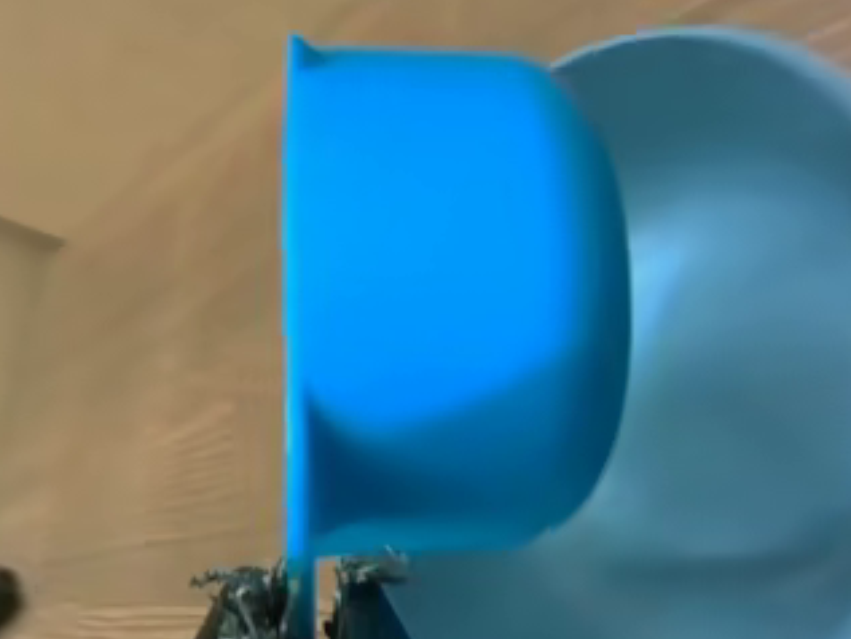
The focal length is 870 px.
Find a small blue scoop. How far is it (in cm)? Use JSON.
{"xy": [452, 205], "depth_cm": 9.3}
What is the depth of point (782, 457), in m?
0.21
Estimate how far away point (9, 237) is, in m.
0.88
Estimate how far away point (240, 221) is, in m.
0.60
